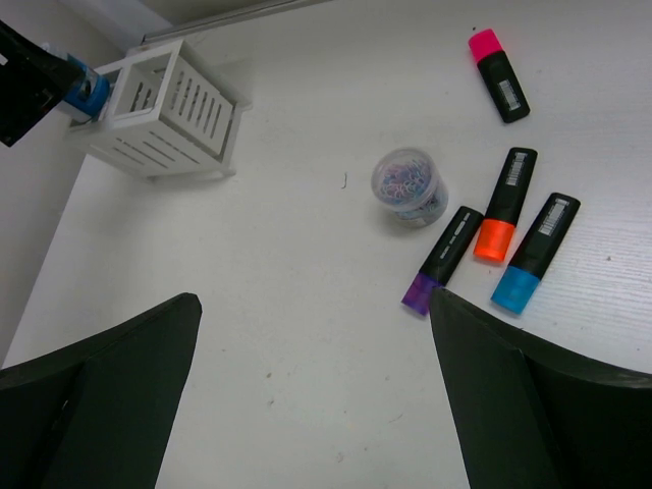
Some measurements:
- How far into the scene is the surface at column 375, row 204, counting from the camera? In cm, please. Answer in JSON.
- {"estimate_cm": 41.9}
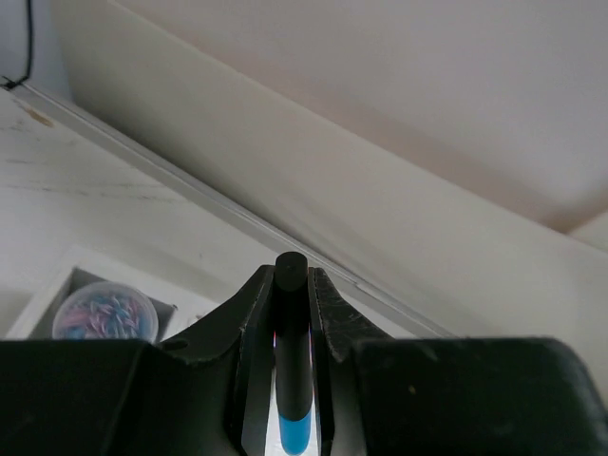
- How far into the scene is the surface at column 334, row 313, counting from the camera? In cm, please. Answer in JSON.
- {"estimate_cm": 9.4}
